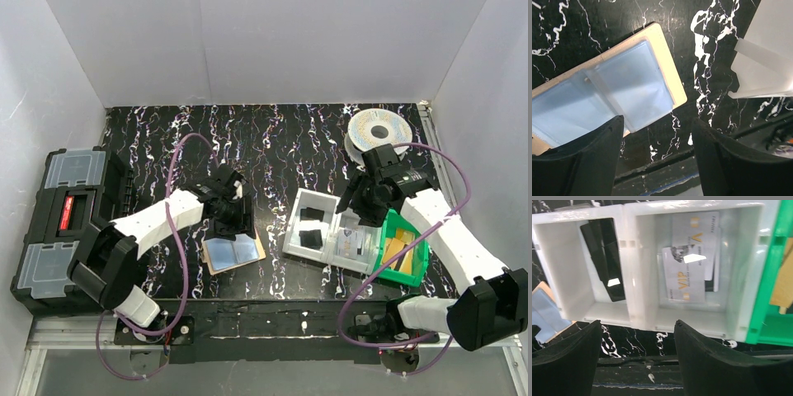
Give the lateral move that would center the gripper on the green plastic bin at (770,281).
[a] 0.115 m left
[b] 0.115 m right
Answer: [b] 0.115 m right
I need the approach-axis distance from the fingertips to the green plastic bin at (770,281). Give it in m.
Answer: 0.026 m
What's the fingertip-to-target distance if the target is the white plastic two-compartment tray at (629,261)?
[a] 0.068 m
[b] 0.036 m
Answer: [a] 0.068 m
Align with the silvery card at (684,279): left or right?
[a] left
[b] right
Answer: [b] right
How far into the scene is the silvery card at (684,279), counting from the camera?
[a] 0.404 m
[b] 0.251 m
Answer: [b] 0.251 m
